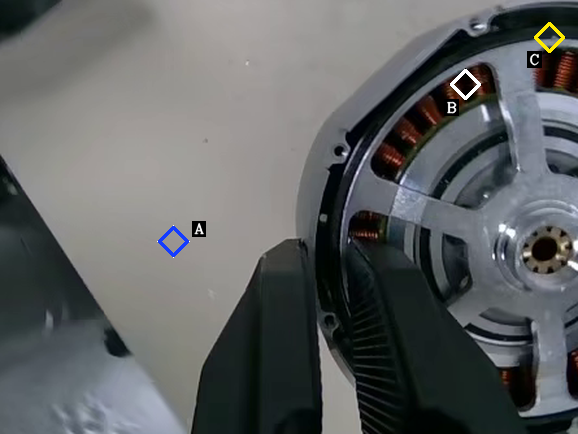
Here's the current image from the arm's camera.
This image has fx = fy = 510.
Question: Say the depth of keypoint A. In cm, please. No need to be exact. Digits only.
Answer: 15

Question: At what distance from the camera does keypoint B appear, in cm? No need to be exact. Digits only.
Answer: 9

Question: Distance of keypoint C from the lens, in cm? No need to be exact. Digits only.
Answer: 9

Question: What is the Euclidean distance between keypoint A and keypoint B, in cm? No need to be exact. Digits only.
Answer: 9

